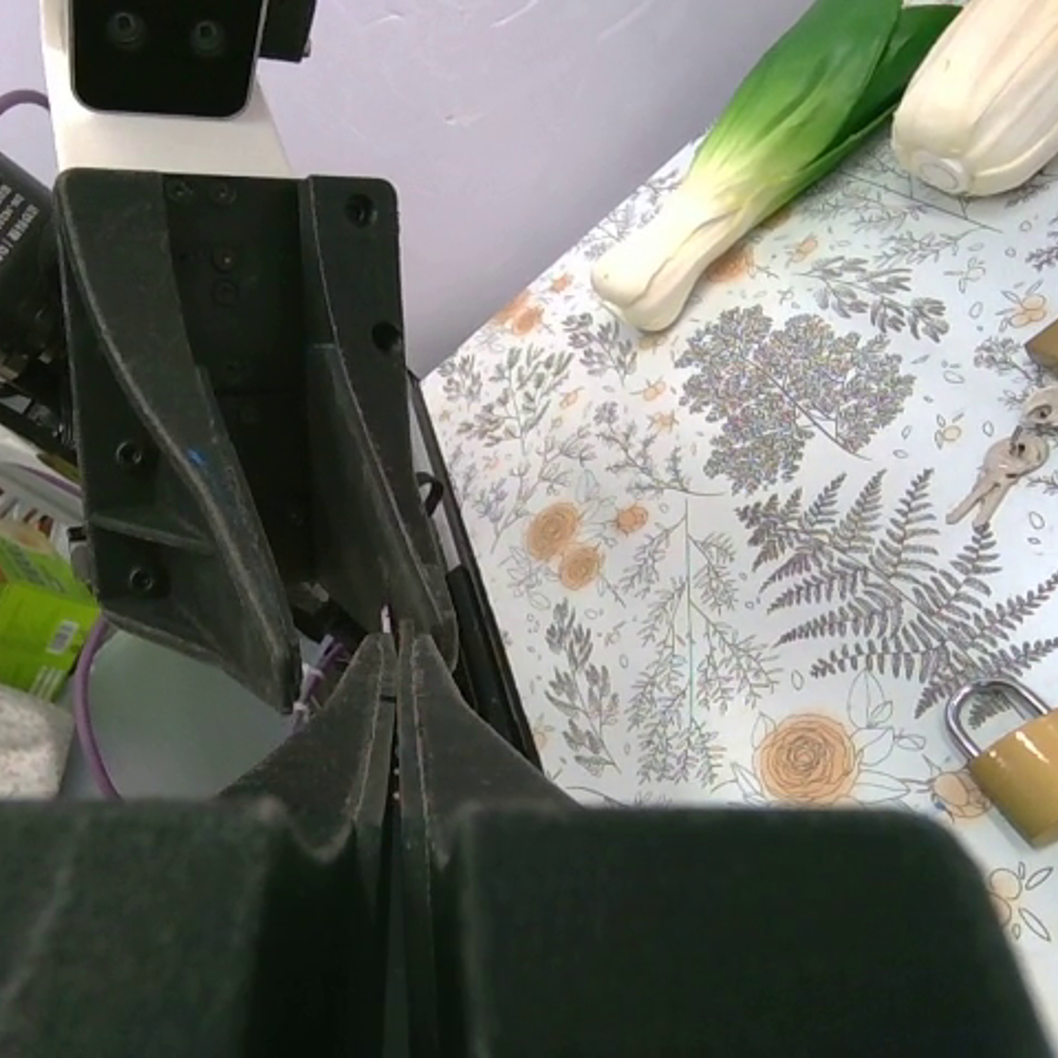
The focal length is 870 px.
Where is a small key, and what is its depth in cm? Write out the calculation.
Location: (1021, 452)
Edges: (955, 523), (1037, 434)
Apparent size = √((1037 - 955)² + (523 - 434)²) = 121 px
Actual size ≈ 4.7 cm
Depth = focal length · actual size / apparent size = 870 · 4.7 / 121 = 33.8 cm
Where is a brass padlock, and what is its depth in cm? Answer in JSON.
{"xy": [1048, 772], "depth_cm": 27.7}
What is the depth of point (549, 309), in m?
0.659
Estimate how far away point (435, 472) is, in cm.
65.1
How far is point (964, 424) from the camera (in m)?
0.375
